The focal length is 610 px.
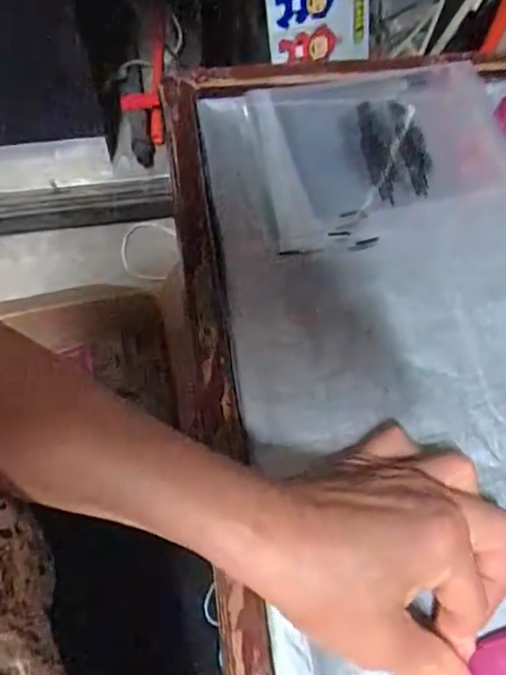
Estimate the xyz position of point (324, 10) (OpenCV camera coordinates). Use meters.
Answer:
(0.129, -0.587, 1.067)

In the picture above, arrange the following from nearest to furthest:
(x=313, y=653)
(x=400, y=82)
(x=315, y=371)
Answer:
(x=313, y=653) < (x=315, y=371) < (x=400, y=82)

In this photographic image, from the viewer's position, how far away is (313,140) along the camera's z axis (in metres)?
0.44

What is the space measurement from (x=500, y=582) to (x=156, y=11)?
4.023ft

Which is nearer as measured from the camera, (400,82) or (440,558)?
(440,558)

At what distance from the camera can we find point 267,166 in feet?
1.39

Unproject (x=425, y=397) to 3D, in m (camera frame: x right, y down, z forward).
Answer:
(0.102, 0.035, 0.362)

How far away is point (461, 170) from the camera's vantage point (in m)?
0.44

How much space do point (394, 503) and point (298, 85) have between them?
0.33 meters

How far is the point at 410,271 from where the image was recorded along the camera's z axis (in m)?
0.40

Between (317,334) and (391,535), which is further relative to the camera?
(317,334)

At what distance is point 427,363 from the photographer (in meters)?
0.37

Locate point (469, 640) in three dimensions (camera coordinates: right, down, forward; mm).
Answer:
(100, 139, 288)

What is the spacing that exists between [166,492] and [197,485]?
0.01 metres

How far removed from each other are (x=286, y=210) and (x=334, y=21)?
2.796ft

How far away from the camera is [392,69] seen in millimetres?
479

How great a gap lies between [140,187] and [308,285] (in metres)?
0.89

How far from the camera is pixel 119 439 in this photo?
26.3cm

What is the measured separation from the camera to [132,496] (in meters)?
0.25

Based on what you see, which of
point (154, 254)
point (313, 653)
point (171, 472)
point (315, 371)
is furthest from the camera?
point (154, 254)

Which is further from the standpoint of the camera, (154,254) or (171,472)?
(154,254)

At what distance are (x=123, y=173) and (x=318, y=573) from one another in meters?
1.07

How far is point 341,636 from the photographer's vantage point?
252 millimetres
